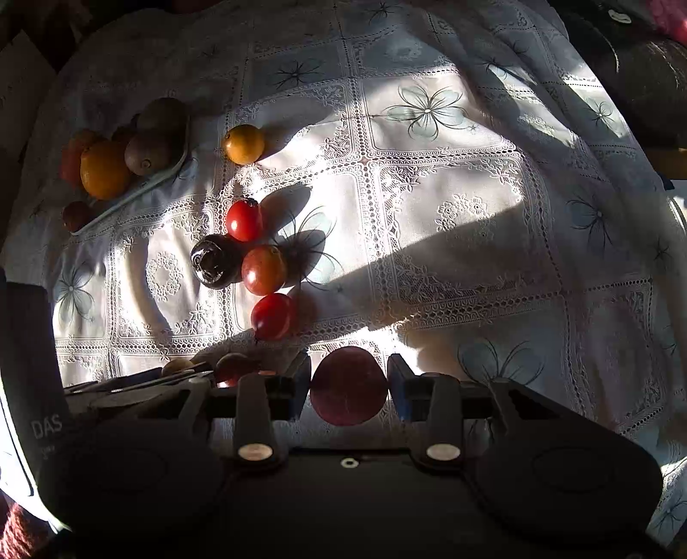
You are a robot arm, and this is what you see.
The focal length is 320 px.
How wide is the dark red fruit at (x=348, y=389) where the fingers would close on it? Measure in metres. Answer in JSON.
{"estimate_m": 0.034}
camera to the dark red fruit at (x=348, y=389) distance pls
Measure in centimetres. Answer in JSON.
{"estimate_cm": 12.8}
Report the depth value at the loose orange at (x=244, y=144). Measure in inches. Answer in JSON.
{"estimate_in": 9.9}
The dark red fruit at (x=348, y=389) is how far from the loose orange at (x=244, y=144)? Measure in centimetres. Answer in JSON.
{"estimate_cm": 22.6}
